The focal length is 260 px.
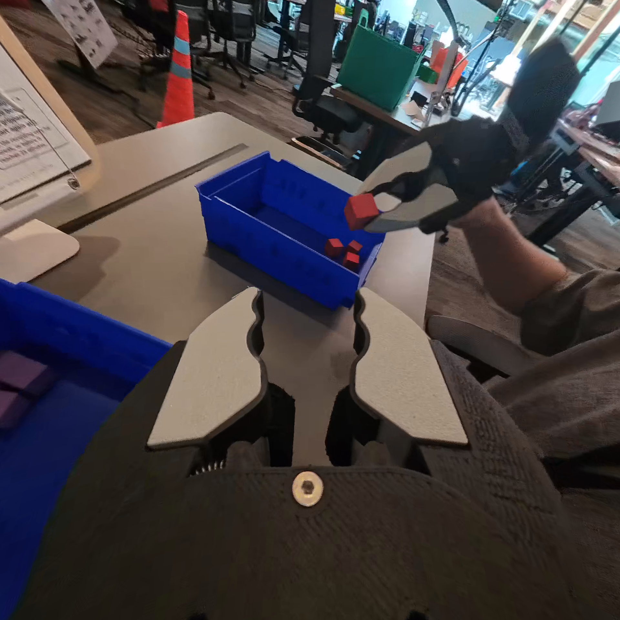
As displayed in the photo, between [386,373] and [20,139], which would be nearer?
[386,373]

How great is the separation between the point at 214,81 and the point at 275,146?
3.234 metres

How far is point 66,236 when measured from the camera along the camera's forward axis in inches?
15.18

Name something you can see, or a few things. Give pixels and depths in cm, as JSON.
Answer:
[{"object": "blue bin", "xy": [268, 231], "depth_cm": 38.5}]

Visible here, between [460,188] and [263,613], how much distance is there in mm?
315

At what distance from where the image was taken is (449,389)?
0.073 m

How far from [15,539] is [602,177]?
3.136 m

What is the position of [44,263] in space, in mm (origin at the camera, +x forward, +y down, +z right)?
(350, -62, -358)

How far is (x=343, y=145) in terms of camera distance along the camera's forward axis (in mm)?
2724

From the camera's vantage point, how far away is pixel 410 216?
0.859 ft

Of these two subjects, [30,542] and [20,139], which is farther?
[20,139]

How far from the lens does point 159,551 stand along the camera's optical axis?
0.137 ft

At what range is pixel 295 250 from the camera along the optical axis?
38.7 cm

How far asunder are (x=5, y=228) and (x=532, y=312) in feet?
2.155

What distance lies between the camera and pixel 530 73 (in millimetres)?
179

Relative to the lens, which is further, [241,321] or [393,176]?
[393,176]

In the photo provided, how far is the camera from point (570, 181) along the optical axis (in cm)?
360.2

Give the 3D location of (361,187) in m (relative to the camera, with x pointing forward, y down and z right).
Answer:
(0.275, -0.129, 0.055)
